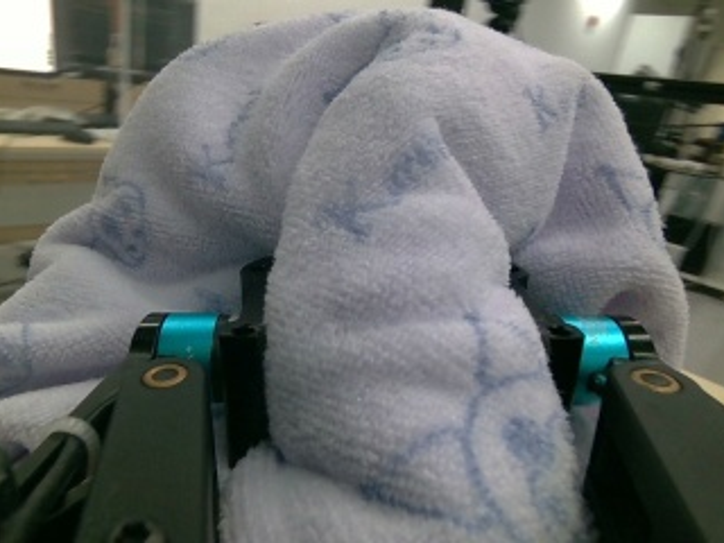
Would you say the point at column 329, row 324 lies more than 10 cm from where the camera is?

no

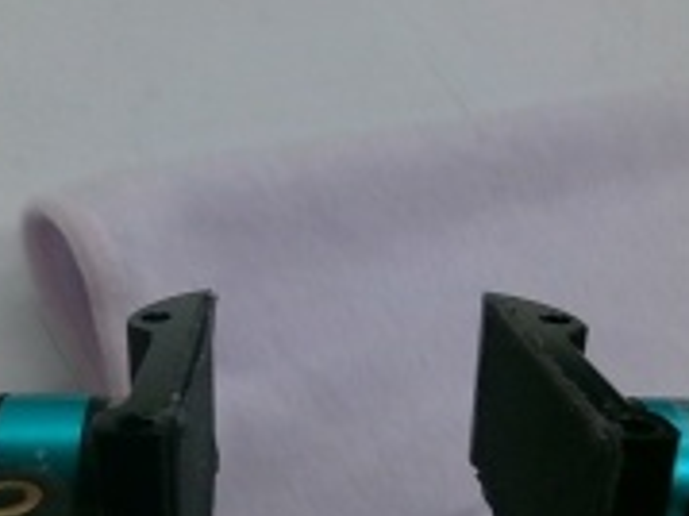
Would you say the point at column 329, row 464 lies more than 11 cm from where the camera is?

yes

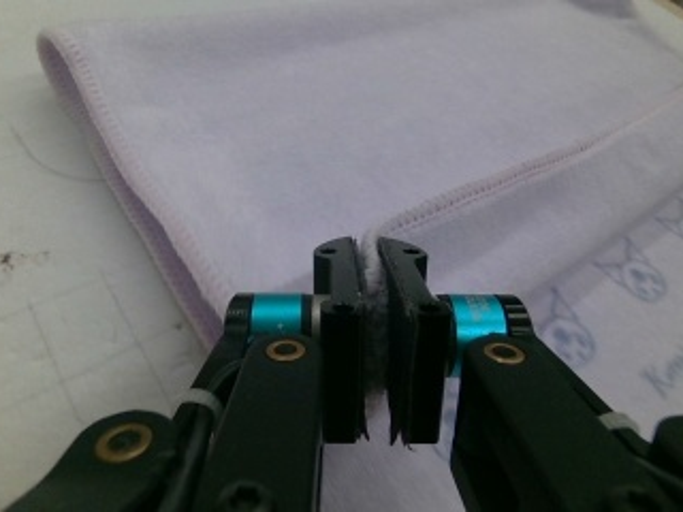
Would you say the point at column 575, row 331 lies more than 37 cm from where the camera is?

no

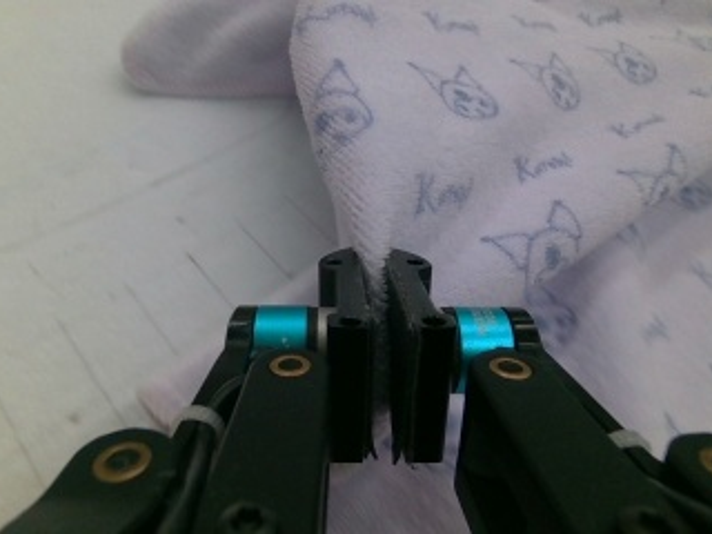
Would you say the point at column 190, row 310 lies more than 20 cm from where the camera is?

no

